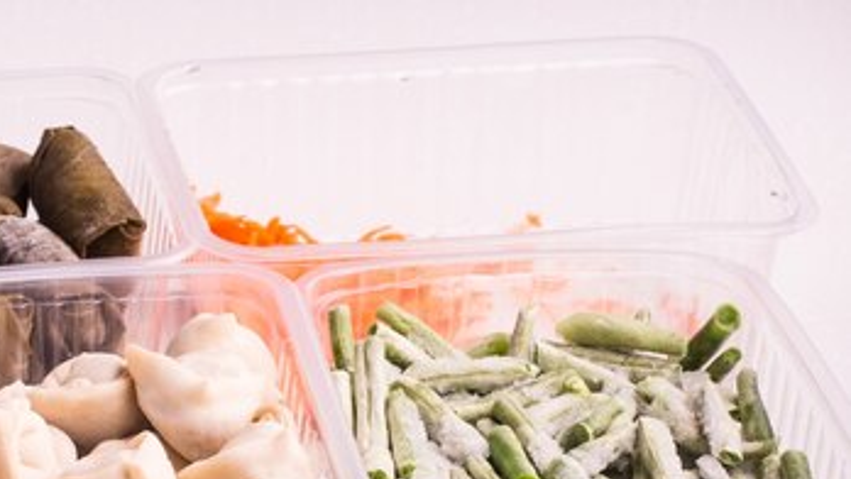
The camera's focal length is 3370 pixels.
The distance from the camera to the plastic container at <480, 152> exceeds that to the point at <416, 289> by 151 millimetres.
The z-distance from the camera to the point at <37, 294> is 906 millimetres.
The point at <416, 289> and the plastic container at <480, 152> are 164 millimetres apart.
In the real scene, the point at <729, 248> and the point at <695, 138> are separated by 124 millimetres, point to point.
